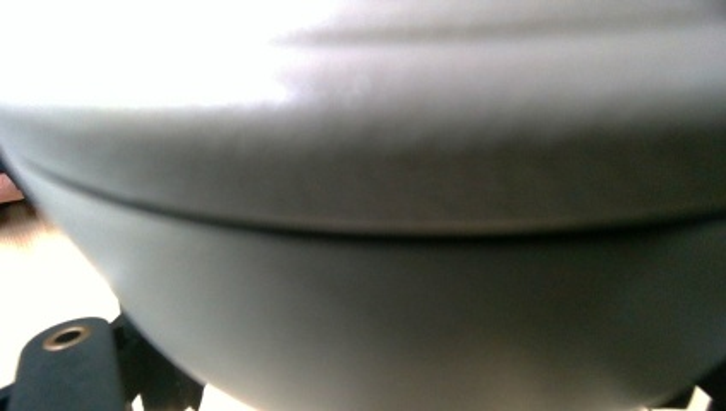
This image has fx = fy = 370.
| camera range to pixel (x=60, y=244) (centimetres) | 31.9 |
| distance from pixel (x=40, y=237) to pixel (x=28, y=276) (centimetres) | 4.9 |
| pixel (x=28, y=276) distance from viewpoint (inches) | 11.5 |
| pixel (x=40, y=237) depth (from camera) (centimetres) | 32.6 |
